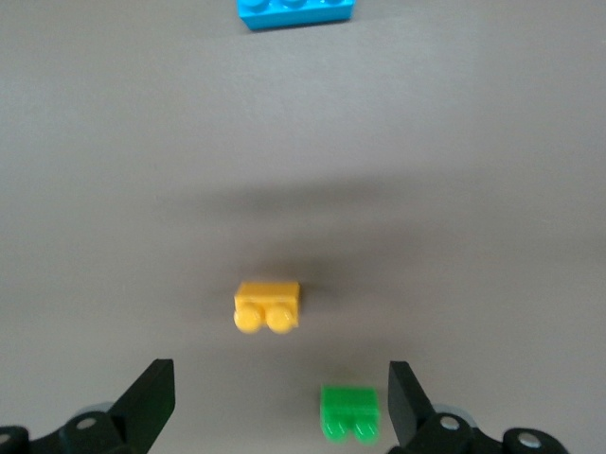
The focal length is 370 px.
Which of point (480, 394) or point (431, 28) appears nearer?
point (431, 28)

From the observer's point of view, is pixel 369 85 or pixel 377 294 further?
pixel 377 294

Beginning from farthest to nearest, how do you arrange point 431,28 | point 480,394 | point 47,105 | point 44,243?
point 480,394 > point 44,243 > point 47,105 > point 431,28

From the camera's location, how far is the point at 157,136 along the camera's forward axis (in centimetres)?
36.1

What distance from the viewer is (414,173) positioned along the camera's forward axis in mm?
362

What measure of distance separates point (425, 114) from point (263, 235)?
19.8cm

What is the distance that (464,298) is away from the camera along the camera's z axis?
0.40 metres

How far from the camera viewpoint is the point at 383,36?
0.33m

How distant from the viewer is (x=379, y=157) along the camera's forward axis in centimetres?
35.9

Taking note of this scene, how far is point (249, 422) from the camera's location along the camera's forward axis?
45.2cm

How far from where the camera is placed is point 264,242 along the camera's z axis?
38.7cm

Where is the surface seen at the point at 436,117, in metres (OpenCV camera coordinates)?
(0.124, -0.108, 0.347)

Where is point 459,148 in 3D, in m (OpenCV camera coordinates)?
(0.149, -0.080, 0.354)

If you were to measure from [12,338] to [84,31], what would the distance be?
0.35 m

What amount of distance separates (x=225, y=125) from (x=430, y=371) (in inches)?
13.86

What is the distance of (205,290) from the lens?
0.41 metres

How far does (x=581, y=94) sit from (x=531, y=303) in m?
0.21

